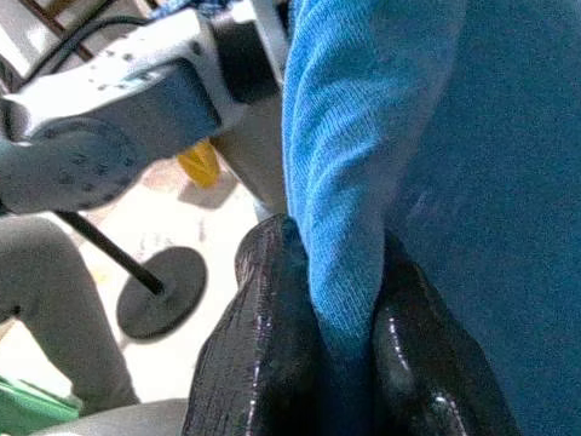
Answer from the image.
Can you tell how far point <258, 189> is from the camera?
851 millimeters

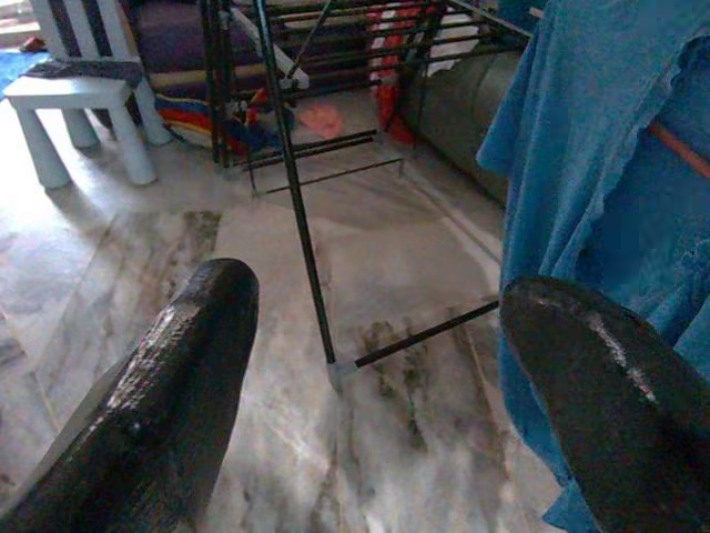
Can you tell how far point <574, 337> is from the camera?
78 millimeters

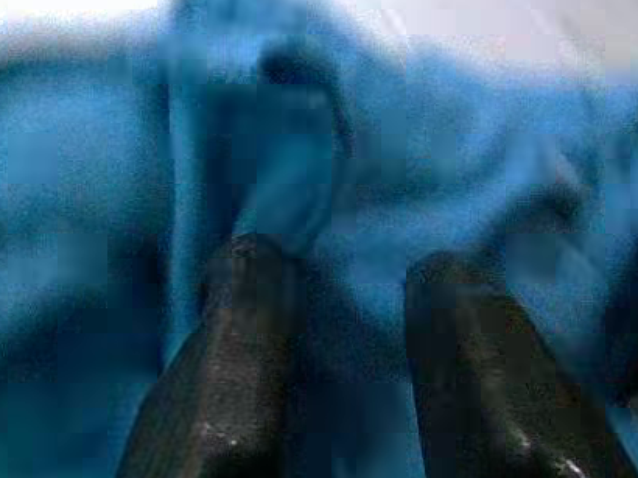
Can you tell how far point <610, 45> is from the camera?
410 millimeters

